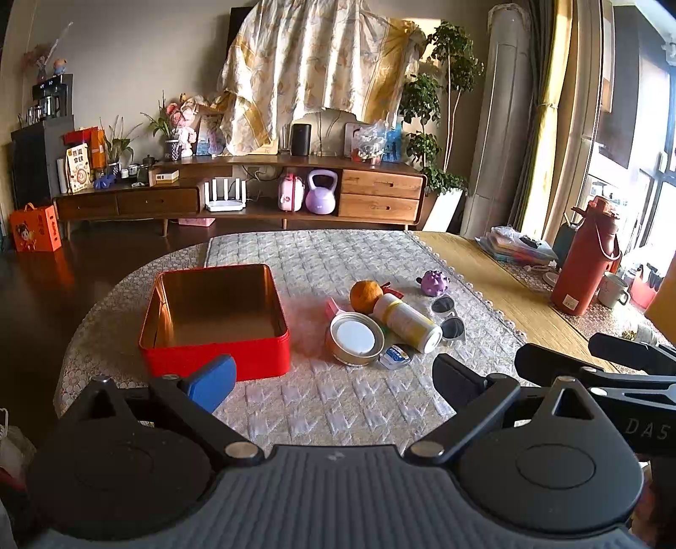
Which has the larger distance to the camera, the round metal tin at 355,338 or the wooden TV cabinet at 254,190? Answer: The more distant is the wooden TV cabinet.
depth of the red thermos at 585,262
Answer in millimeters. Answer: 519 mm or so.
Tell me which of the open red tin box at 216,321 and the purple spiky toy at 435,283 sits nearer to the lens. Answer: The open red tin box is closest.
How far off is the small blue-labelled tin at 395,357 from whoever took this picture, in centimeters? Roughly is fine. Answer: The depth is 41 cm.
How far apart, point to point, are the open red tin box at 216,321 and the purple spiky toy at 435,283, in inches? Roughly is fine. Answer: Roughly 15 in in a straight line.
